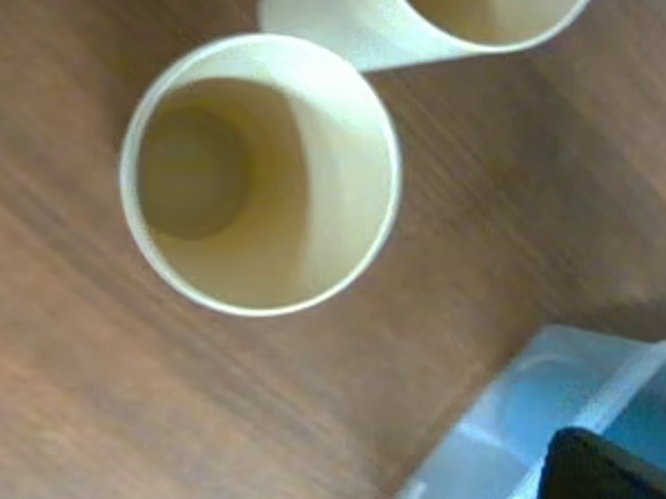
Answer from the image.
Please tell me the depth of point <81, 268> as seen from the camera. Use centimeters.
37.4 cm

what is distance of point <172, 373> to the camera
Use centimeters.
39.8 cm

What's the range from the camera to point <419, 70>, in centimeters?
43.3 cm

Camera-to-point <660, 103> range, in centimeters?
49.3 cm

Please compute the straight-line distance between point <81, 268> and point <30, 457>. Use centimeters.
10.7 cm

